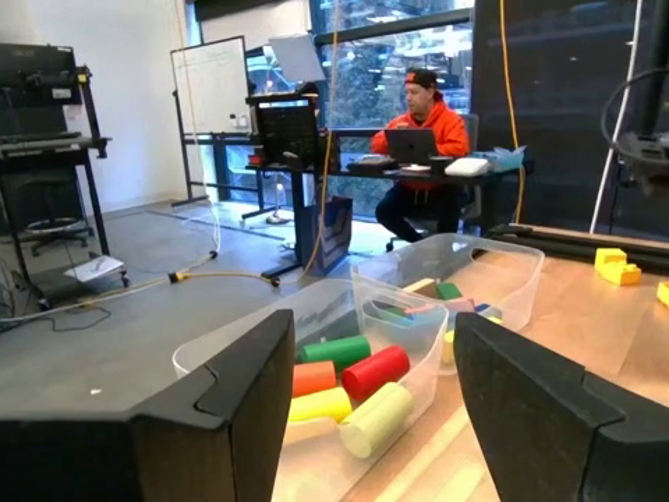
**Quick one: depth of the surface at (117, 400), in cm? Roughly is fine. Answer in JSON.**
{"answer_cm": 180}

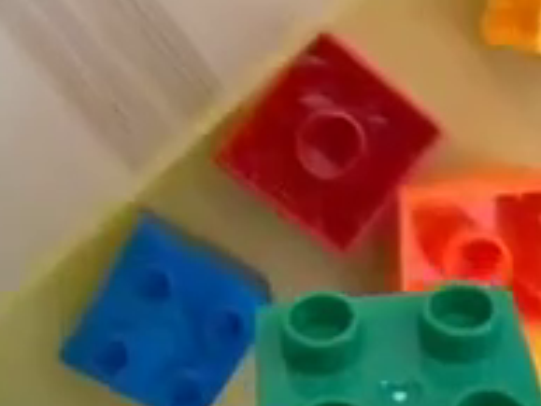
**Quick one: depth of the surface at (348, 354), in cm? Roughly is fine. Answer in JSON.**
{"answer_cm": 10}

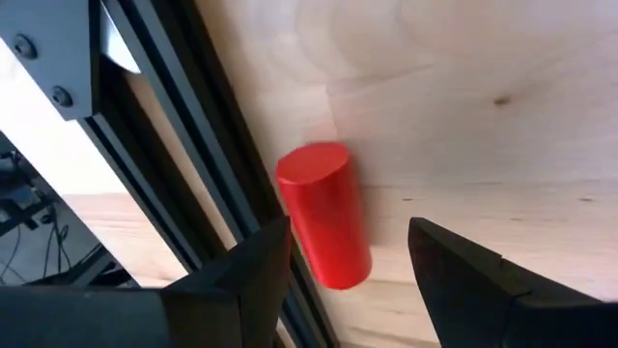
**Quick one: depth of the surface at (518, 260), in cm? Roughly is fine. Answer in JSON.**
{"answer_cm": 13}

